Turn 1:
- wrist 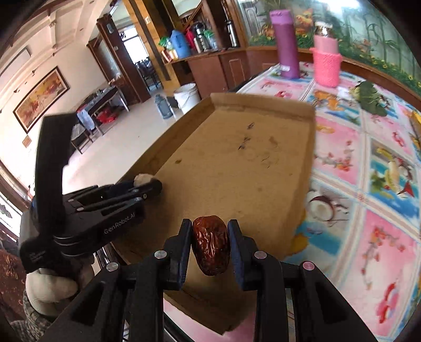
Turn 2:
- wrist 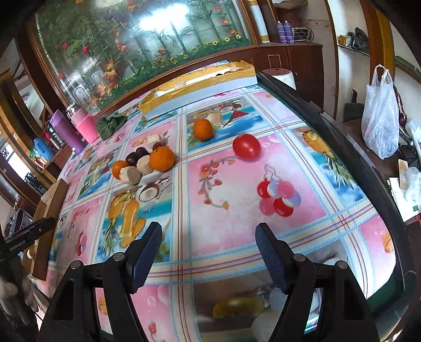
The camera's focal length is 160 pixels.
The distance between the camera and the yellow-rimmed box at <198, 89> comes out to 31.8 centimetres.
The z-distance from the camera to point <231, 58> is 101.0 centimetres.
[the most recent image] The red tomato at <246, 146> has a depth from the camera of 16.4 centimetres.
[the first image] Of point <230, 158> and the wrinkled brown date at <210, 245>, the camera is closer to the wrinkled brown date at <210, 245>.
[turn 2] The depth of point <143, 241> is 8.4 centimetres.
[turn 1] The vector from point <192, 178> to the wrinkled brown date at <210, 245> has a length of 12.2 centimetres.
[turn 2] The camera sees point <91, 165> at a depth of 35.2 centimetres.
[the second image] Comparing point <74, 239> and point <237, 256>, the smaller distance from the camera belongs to point <237, 256>.
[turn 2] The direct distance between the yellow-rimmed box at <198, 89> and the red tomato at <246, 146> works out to 23.7 centimetres.
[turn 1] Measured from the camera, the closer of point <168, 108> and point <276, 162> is point <276, 162>.
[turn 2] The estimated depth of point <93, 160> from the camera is 36.7 centimetres.
